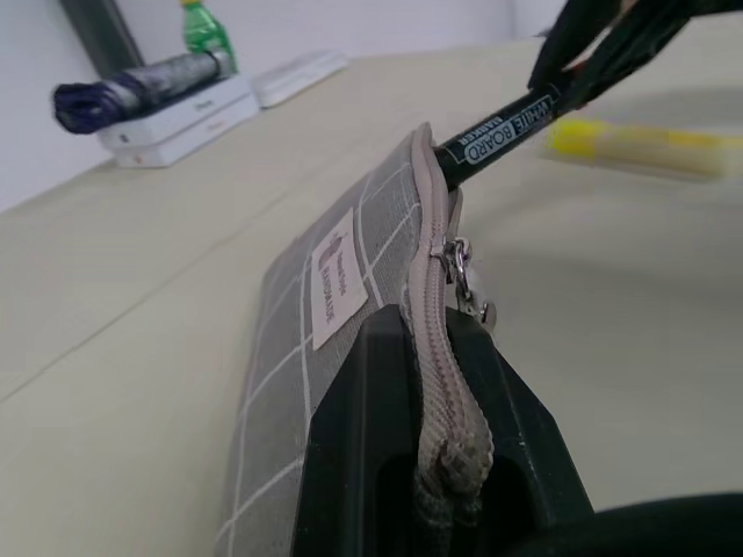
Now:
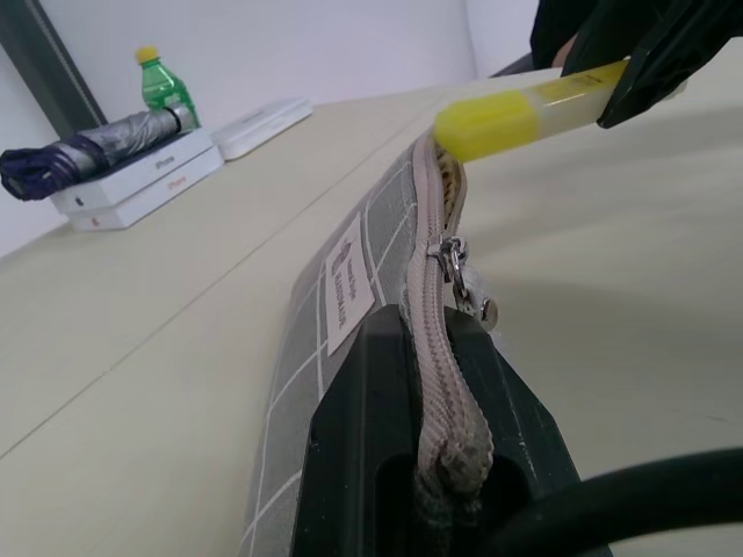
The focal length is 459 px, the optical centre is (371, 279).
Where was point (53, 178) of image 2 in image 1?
[102, 113]
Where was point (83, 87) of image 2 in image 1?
[125, 26]
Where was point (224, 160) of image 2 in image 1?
[261, 107]
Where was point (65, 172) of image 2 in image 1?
[112, 108]
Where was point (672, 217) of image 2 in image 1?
[685, 182]
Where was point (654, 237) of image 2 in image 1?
[664, 199]
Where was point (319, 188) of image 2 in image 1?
[352, 139]
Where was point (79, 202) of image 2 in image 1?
[124, 139]
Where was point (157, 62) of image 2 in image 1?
[199, 5]
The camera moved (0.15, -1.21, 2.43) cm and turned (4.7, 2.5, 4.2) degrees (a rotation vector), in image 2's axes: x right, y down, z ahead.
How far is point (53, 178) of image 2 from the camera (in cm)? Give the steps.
Same point in image 1: (102, 113)
Lens distortion: small
With the camera's turn undone = (102, 113) rotated by (-4.7, -2.5, -4.2) degrees = (71, 171)
Disparity in x = 71 − 53 = 18 px
Pixels from centre = 71 − 371 = -300 px
Depth = (focal length × move right − pixels from centre × move ahead) ÷ disparity = (459 × 0.15 − (-300) × 2.43) ÷ 18 = (68.85 − (-729)) ÷ 18 = 797.85 ÷ 18 = 44.3 cm
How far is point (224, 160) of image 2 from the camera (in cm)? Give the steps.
Same point in image 1: (261, 107)
Lens distortion: small
With the camera's turn undone = (261, 107) rotated by (-4.7, -2.5, -4.2) degrees = (232, 156)
Disparity in x = 232 − 224 = 8 px, too small to triangulate
Estimated depth ≈ 59.9 cm
